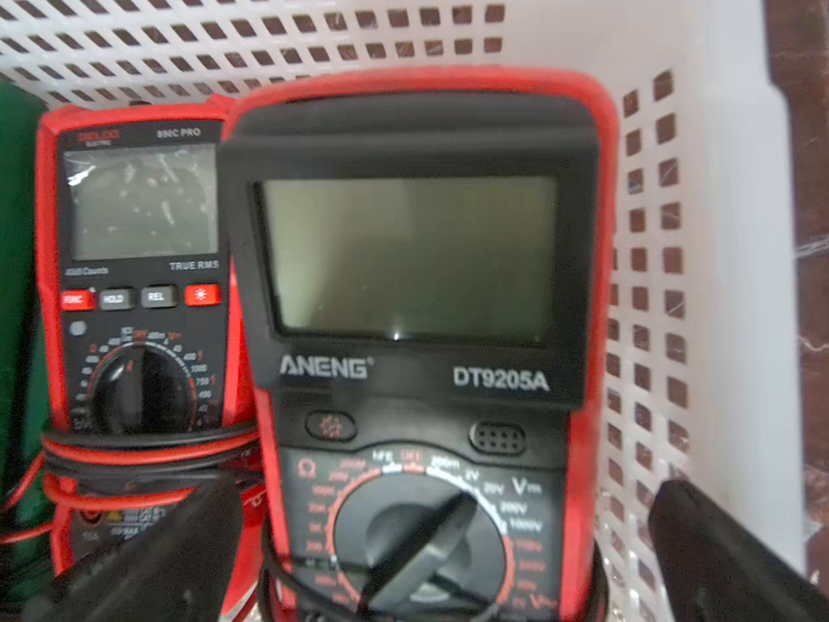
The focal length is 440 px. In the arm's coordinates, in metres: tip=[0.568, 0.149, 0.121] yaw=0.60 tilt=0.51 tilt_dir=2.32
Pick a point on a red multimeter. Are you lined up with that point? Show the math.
Red multimeter: at (151, 396)
Spot straight below the gripper: (447, 475)
Error right in the picture: about -0.107 m
Error up in the picture: about 0.003 m
Picture right, in the arm's axes = (cos(yaw), sin(yaw)) = (cos(0.60), sin(0.60)) = (0.825, 0.565)
Picture up, in the arm's axes = (-sin(yaw), cos(yaw)) = (-0.565, 0.825)
Move = error right * picture right + error up * picture up = -0.107 * (0.825, 0.565) + 0.003 * (-0.565, 0.825) = (-0.090, -0.058) m
Target = tip + move = (0.568, 0.149) + (-0.090, -0.058) = (0.478, 0.091) m
Length of the move = sqrt((-0.090)^2 + (-0.058)^2) = 0.107 m
Lined up (within 0.02 m)? 0.107 >= 0.02, so no
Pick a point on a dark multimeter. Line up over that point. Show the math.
Dark multimeter: at (415, 192)
Spot straight below the gripper: (447, 475)
Error right in the picture: about -0.006 m
Error up in the picture: about 0.061 m
Picture right, in the arm's axes = (cos(yaw), sin(yaw)) = (cos(0.60), sin(0.60)) = (0.825, 0.565)
Picture up, in the arm's axes = (-sin(yaw), cos(yaw)) = (-0.565, 0.825)
Move = error right * picture right + error up * picture up = -0.006 * (0.825, 0.565) + 0.061 * (-0.565, 0.825) = (-0.039, 0.047) m
Target = tip + move = (0.568, 0.149) + (-0.039, 0.047) = (0.529, 0.196) m
Length of the move = sqrt((-0.039)^2 + 0.047^2) = 0.061 m
Lined up before moving (within 0.02 m)? 0.061 >= 0.02, so no
